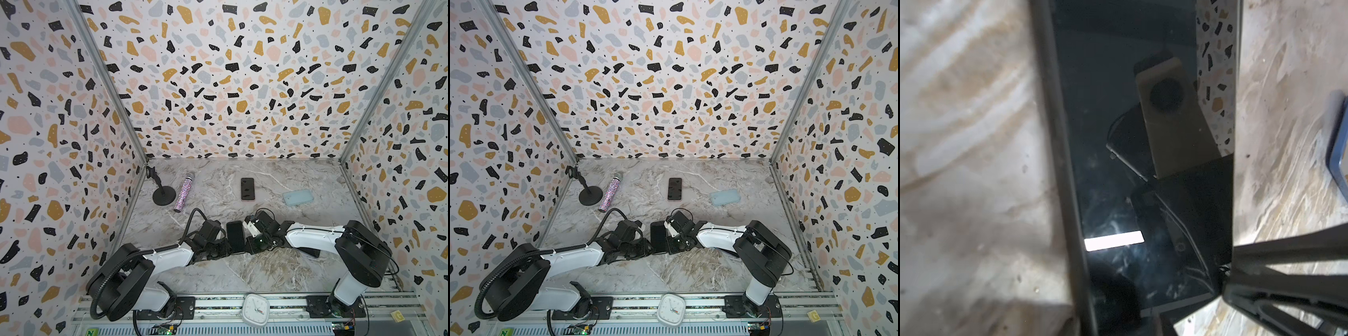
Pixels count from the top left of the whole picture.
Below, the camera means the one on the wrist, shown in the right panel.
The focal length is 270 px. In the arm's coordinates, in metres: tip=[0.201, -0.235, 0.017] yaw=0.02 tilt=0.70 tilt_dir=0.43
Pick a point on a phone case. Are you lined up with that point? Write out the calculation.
Phone case: at (1054, 136)
Going straight down, the gripper lands at: (1108, 329)
Gap right in the picture: about -0.014 m
Gap up in the picture: about 0.064 m
Picture right, in the arm's axes = (cos(yaw), sin(yaw)) = (cos(0.02), sin(0.02)) = (1.000, 0.020)
Picture up, in the arm's axes = (-sin(yaw), cos(yaw)) = (-0.020, 1.000)
Move = gap right * picture right + gap up * picture up = -0.014 * (1.000, 0.020) + 0.064 * (-0.020, 1.000) = (-0.015, 0.064) m
Goal = tip + move = (0.201, -0.235) + (-0.015, 0.064) = (0.186, -0.171) m
Length of the move = sqrt((-0.015)^2 + 0.064^2) = 0.066 m
Lined up (within 0.02 m)? 0.066 >= 0.02, so no
